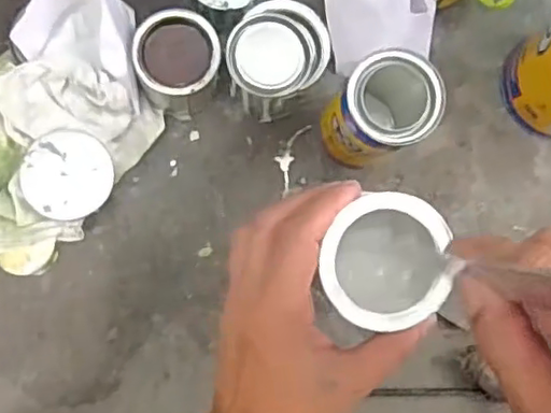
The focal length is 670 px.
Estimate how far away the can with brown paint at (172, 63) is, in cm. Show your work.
Opposite edges: (180, 8), (180, 118)
Physical span ~ 9.9 cm
Span in the image = 118 - 8 = 110 px
Distance from the camera = focal length * physical span / span in the image = 670 * 9.9 / 110 = 60.3 cm
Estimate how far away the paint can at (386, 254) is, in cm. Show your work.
Opposite edges: (386, 191), (386, 333)
Physical span ~ 8.7 cm
Span in the image = 333 - 191 = 142 px
Distance from the camera = focal length * physical span / span in the image = 670 * 8.7 / 142 = 41.0 cm
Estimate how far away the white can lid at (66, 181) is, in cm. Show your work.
Opposite edges: (17, 176), (115, 175)
Physical span ~ 8.6 cm
Span in the image = sqrt((115 - 17)**2 + (176 - 175)**2) = 98 px
Distance from the camera = focal length * physical span / span in the image = 670 * 8.6 / 98 = 58.8 cm
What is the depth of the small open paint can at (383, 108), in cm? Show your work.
Opposite edges: (324, 109), (445, 109)
Physical span ~ 10.3 cm
Span in the image = 445 - 324 = 121 px
Distance from the camera = focal length * physical span / span in the image = 670 * 10.3 / 121 = 57.0 cm
